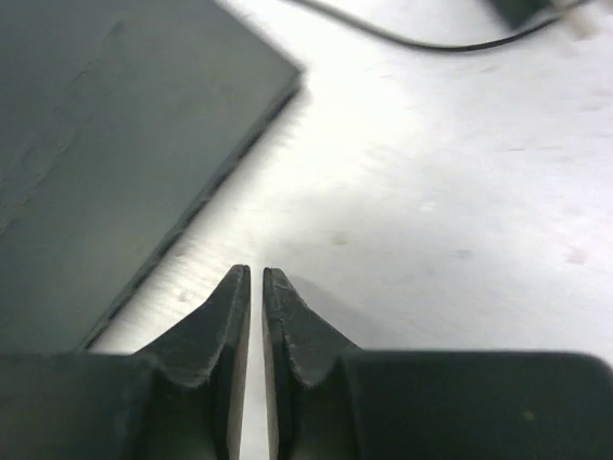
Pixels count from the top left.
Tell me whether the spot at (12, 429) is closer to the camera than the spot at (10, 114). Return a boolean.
true
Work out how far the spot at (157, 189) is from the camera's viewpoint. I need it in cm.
around 14.8 cm
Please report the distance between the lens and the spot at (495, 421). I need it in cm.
around 3.2 cm
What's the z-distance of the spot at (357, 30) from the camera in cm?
around 16.4 cm
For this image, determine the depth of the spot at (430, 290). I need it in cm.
around 17.2 cm
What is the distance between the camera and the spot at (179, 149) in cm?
around 14.7 cm
